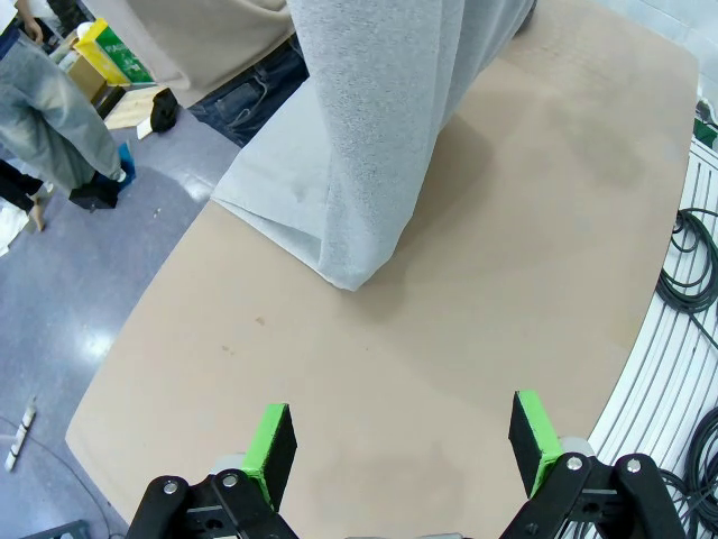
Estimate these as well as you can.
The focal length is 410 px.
the surface at column 544, row 441 vs the surface at column 90, row 411 nearer:
the surface at column 544, row 441
the surface at column 458, row 143 range from camera:
51.8 cm
the surface at column 62, row 286 z-depth:
170.8 cm
